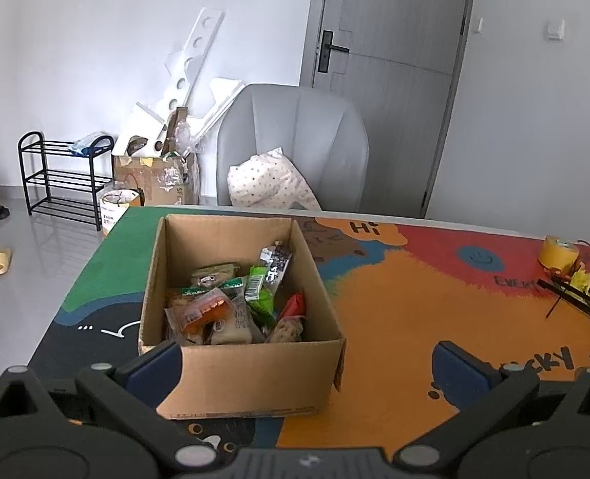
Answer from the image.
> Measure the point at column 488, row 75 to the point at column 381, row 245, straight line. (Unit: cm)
152.5 cm
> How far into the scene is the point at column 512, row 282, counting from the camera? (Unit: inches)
It's about 23.2 in away.
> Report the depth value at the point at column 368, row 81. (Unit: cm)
I'd estimate 199.1 cm.
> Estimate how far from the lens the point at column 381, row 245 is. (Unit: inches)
25.5 in from the camera.
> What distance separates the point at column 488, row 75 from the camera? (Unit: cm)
Its depth is about 161.8 cm.
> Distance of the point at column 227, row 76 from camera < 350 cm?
yes
